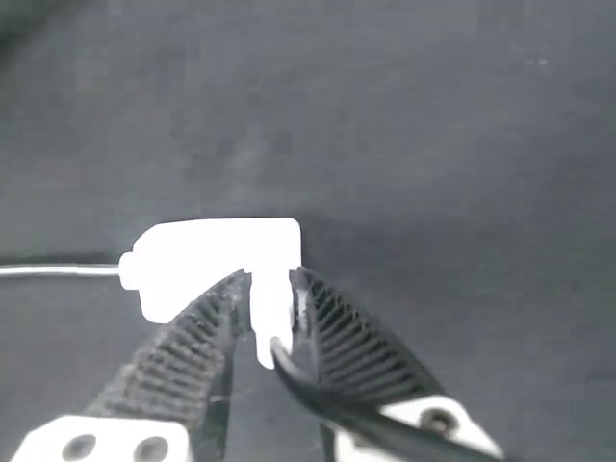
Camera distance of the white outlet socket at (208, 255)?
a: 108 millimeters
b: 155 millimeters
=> b
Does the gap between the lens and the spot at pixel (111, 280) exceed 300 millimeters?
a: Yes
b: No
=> b
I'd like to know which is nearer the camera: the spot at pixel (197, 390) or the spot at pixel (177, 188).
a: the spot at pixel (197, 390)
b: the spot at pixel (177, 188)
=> a
